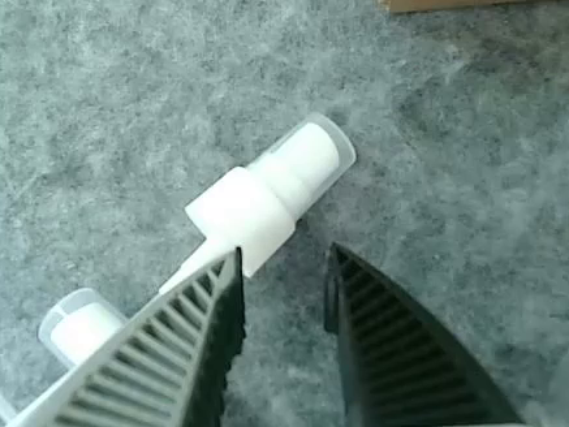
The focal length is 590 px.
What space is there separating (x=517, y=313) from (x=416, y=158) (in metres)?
0.04

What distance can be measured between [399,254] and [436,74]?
47 mm

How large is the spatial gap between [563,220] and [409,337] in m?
0.06

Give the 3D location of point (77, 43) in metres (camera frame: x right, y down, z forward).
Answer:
(-0.058, -0.047, 0.166)

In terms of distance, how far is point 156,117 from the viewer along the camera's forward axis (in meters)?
0.16

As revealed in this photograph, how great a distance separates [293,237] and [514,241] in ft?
0.17

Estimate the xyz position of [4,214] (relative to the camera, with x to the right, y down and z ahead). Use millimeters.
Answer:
(-74, 0, 159)

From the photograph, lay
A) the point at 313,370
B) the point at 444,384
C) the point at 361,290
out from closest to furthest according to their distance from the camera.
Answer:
the point at 444,384 < the point at 361,290 < the point at 313,370

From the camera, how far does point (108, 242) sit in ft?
0.50

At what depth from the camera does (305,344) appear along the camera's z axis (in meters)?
0.14

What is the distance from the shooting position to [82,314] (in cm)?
14.0

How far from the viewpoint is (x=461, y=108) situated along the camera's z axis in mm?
146

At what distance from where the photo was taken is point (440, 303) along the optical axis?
0.455 ft

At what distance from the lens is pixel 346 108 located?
15.1 cm

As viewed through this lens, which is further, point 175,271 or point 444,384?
point 175,271

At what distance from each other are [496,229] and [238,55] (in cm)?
8.1

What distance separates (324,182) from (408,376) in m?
0.06

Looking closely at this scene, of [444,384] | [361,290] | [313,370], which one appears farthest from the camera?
[313,370]

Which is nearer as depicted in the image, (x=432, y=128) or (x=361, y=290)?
(x=361, y=290)

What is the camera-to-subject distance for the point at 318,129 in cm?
14.5

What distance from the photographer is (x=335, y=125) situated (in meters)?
0.15

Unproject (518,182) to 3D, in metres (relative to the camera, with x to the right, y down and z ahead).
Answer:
(0.057, -0.007, 0.141)

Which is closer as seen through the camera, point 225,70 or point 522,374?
point 522,374
